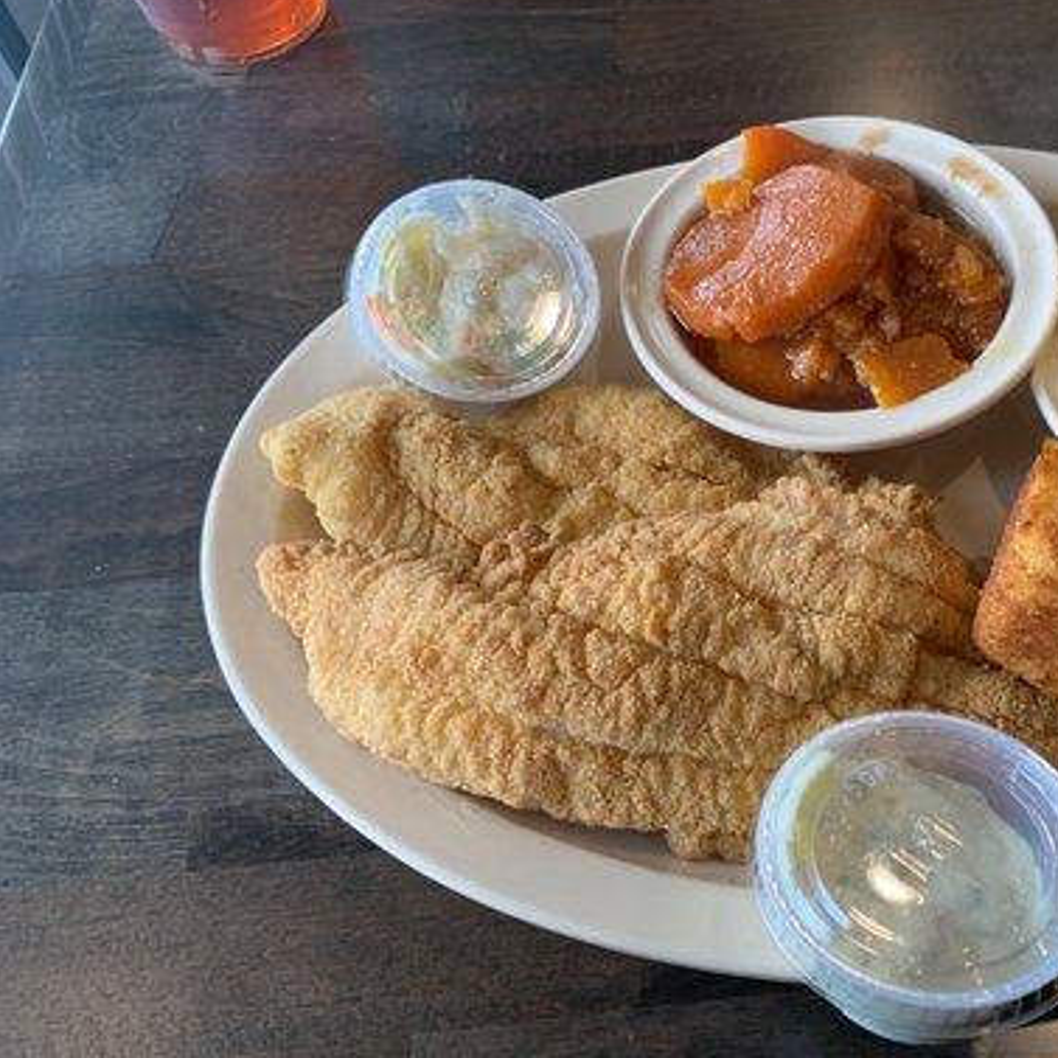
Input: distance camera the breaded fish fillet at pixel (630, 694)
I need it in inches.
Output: around 16.5 inches
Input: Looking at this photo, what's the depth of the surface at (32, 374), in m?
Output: around 0.537 meters
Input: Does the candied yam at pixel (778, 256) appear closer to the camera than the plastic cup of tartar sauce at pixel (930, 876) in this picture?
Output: no
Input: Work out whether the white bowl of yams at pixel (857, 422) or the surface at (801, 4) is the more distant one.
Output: the surface at (801, 4)
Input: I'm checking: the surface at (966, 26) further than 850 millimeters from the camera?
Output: no
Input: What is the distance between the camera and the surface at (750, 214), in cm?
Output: around 49.6 centimeters
